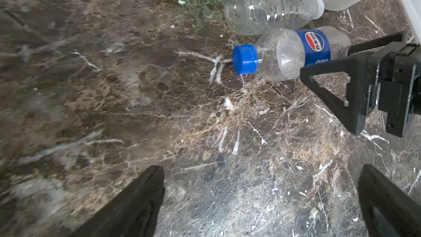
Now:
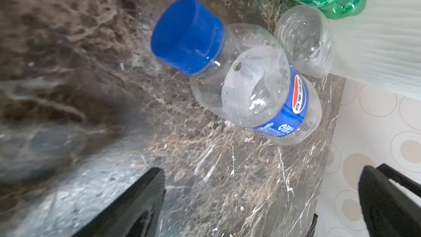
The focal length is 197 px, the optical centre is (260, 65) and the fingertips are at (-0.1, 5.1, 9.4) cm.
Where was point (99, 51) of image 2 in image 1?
[111, 108]
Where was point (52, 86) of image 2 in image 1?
[100, 133]
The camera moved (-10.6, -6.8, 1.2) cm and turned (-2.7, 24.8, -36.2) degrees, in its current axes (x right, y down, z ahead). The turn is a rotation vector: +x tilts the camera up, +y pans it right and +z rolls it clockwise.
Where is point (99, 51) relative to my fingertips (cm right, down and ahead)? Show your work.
Match in image 1: (111, 108)
Lens distortion: small
Corrected for the turn = (111, 108) rotated by (2.7, -24.8, 36.2) degrees = (-94, -77)
Parallax in x = -94 − 99 = -193 px
Pixels from centre = -94 − 260 = -354 px
Depth = (focal length × move right − pixels from centre × move ahead) ÷ parallax = (197 × (-10.6) − (-354) × 1.2) ÷ (-193) = (-2088.2 − (-424.8)) ÷ (-193) = -1663.4 ÷ (-193) = 8.6 cm
Right of the camera = (x − centre x) × depth ÷ focal length = (99 − 260) × 8.6 ÷ 197 = -7.0 cm
Down from the camera = (y − centre y) × depth ÷ focal length = (51 − 65) × 8.6 ÷ 197 = -0.6 cm
Offset = (right, down, depth) − fingertips = (-7.0, -0.6, 8.6) − (-0.1, 5.1, 9.4) = (-6.9, -5.7, -0.8) cm
Is that point where the fingertips would close? no
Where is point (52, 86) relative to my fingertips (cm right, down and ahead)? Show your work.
Match in image 1: (100, 133)
Lens distortion: small
Corrected for the turn = (100, 133) rotated by (2.7, -24.8, 36.2) degrees = (-157, -60)
Parallax in x = -157 − 52 = -209 px
Pixels from centre = -157 − 260 = -417 px
Depth = (focal length × move right − pixels from centre × move ahead) ÷ parallax = (197 × (-10.6) − (-417) × 1.2) ÷ (-209) = (-2088.2 − (-500.4)) ÷ (-209) = -1587.8 ÷ (-209) = 7.6 cm
Right of the camera = (x − centre x) × depth ÷ focal length = (52 − 260) × 7.6 ÷ 197 = -8.0 cm
Down from the camera = (y − centre y) × depth ÷ focal length = (86 − 65) × 7.6 ÷ 197 = 0.8 cm
Offset = (right, down, depth) − fingertips = (-8.0, 0.8, 7.6) − (-0.1, 5.1, 9.4) = (-7.9, -4.3, -1.8) cm
Is that point where the fingertips would close? no
